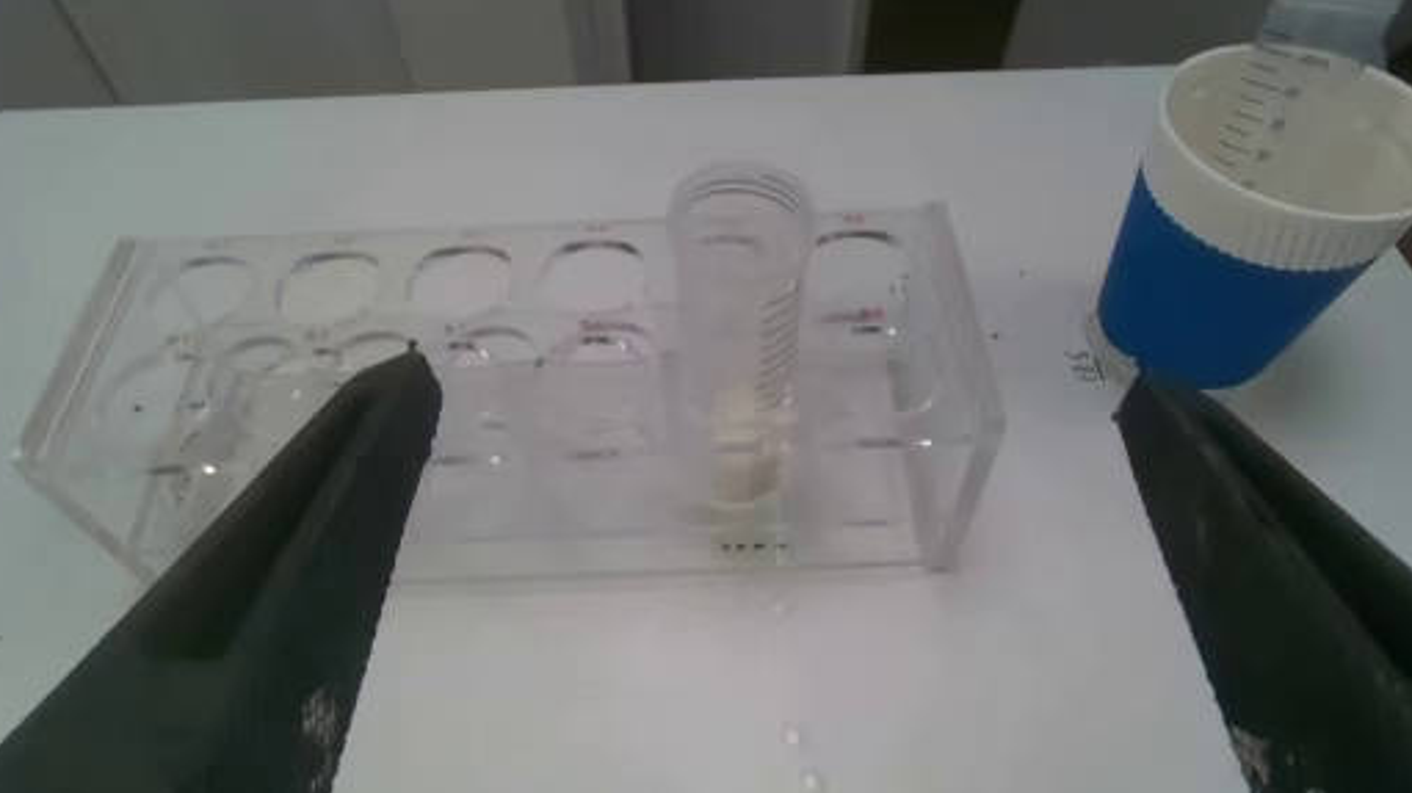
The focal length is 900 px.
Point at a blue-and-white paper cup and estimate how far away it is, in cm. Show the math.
Position in the image: (1236, 261)
Endpoints: (1232, 386), (1322, 102)
Apparent size = √((1322 − 1232)² + (386 − 102)²) = 298 px
True size ≈ 8.7 cm
Distance = focal length × true size ÷ apparent size = 900 × 8.7 ÷ 298 = 26.3 cm
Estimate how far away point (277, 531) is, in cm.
9.1
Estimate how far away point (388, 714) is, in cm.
24.2
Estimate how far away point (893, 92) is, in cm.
39.6
